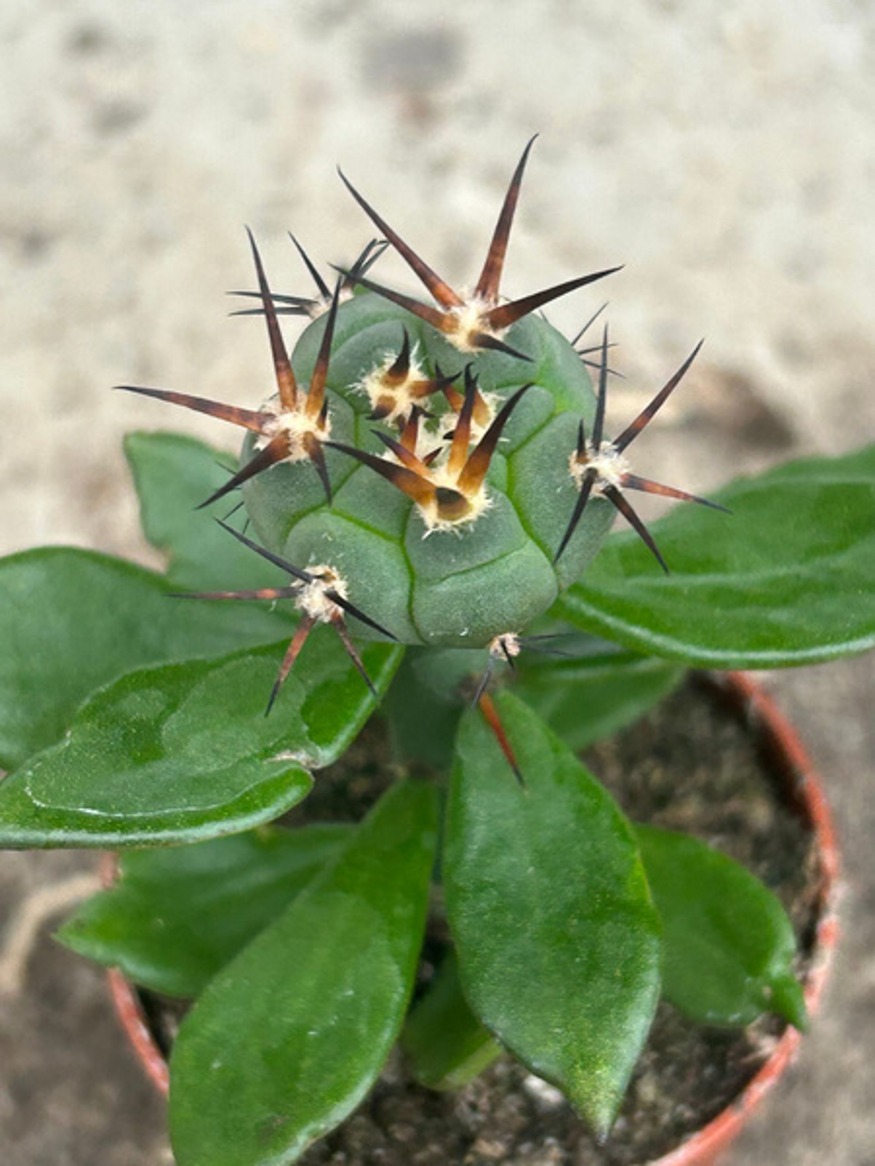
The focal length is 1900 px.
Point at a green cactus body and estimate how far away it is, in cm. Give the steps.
Pixel: (395, 529)
Edges: (294, 362), (559, 591)
Size in the image = sqrt((559 - 294)**2 + (591 - 362)**2) = 350 px
Real size ~ 2.1 cm
Distance = focal length * real size / size in the image = 1900 * 2.1 / 350 = 11.4 cm
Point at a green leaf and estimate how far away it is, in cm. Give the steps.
Pixel: (549, 912)
Edges: (498, 698), (603, 1130)
Size in the image = sqrt((603 - 498)**2 + (1130 - 698)**2) = 445 px
Real size ~ 2.9 cm
Distance = focal length * real size / size in the image = 1900 * 2.9 / 445 = 12.4 cm
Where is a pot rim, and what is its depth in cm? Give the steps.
Pixel: (825, 929)
Edges: (142, 1063), (837, 871)
Size in the image = sqrt((837 - 142)**2 + (1063 - 871)**2) = 721 px
Real size ~ 6.2 cm
Distance = focal length * real size / size in the image = 1900 * 6.2 / 721 = 16.3 cm
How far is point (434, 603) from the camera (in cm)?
11.6
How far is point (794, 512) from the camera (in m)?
0.14
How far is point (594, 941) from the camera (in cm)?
12.3
